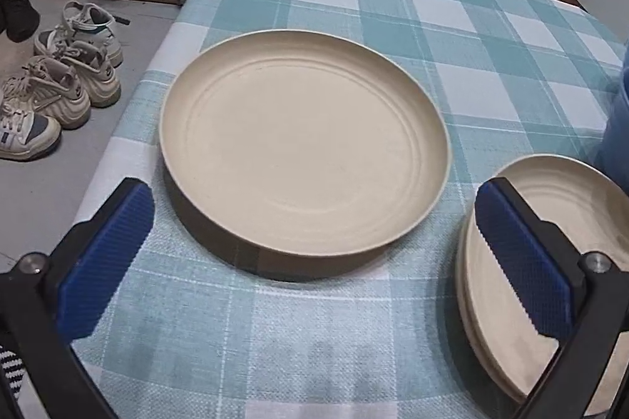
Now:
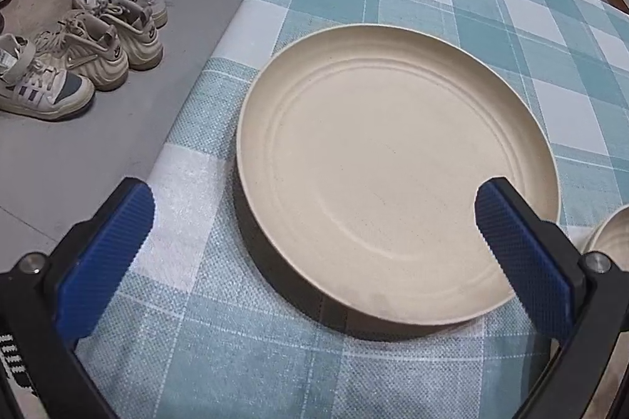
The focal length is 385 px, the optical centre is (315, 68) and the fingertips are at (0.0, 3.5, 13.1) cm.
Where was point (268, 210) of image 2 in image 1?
[189, 180]
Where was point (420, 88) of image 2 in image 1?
[320, 79]
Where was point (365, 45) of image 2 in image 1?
[269, 48]
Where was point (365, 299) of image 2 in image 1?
[273, 241]
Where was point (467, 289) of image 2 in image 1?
[365, 233]
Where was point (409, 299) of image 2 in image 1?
[311, 242]
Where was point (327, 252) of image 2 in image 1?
[237, 208]
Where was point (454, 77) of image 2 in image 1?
[351, 66]
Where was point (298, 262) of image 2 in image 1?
[215, 216]
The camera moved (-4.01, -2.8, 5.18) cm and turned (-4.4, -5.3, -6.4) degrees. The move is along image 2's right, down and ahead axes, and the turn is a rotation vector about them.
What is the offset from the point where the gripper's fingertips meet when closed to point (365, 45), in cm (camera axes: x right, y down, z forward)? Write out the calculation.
Same point in image 1: (269, 48)
Lens distortion: small
Corrected for the turn = (269, 48) rotated by (4.4, 5.3, 6.4) degrees = (309, 15)
Shift in x = 309 - 365 = -56 px
Pixels from centre = 309 - 315 = -6 px
Depth = (focal length * move right - pixels from centre * move ahead) / shift = (385 * (-4.01) - (-6) * 5.18) / (-56) = (-1543.85 - (-31.08)) / (-56) = -1512.77 / (-56) = 27.0 cm
Right of the camera = (x - centre x) * depth / focal length = (365 - 315) * 27.0 / 385 = 3.5 cm
Down from the camera = (y - centre y) * depth / focal length = (45 - 68) * 27.0 / 385 = -1.6 cm
Offset = (right, down, depth) - fingertips = (3.5, -1.6, 27.0) - (0.0, 3.5, 13.1) = (3.5, -5.1, 13.9) cm
Is that point where the fingertips would close? no
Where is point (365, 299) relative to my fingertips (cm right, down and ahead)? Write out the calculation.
Same point in image 1: (273, 241)
Lens distortion: too large to triangulate
Estimated depth ≈ 15.4 cm
Right of the camera ≈ 2.3 cm
Down from the camera ≈ 10.7 cm
Offset = (right, down, depth) - fingertips = (2.3, 10.7, 15.4) - (0.0, 3.5, 13.1) = (2.3, 7.2, 2.3) cm
Is that point where the fingertips would close? no
